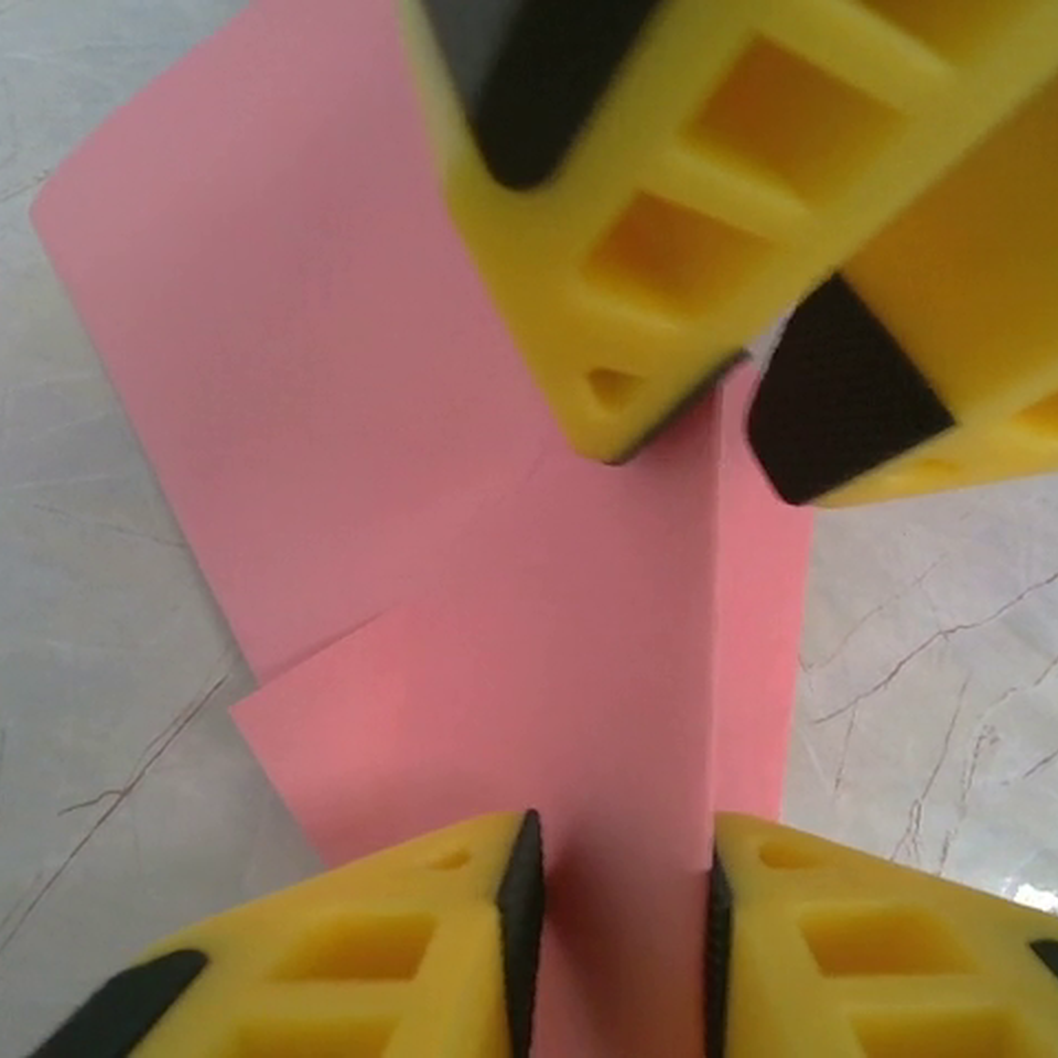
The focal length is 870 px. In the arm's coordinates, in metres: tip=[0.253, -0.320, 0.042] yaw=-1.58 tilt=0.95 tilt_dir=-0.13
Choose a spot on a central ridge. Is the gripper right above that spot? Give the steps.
Central ridge: pixel (686, 662)
Going straight down, the gripper lands at: (614, 859)
Error right in the picture: about 0.005 m
Error up in the picture: about 0.018 m
Picture right, in the arm's axes = (cos(yaw), sin(yaw)) = (cos(-1.58), sin(-1.58)) = (-0.009, -1.000)
Picture up, in the arm's axes = (-sin(yaw), cos(yaw)) = (1.000, -0.009)
Move = error right * picture right + error up * picture up = 0.005 * (-0.009, -1.000) + 0.018 * (1.000, -0.009) = (0.018, -0.005) m
New position = tip + move = (0.253, -0.320) + (0.018, -0.005) = (0.271, -0.325) m
Length of the move = sqrt(0.018^2 + (-0.005)^2) = 0.019 m
Lined up (within 0.02 m)? 0.019 < 0.02, so yes
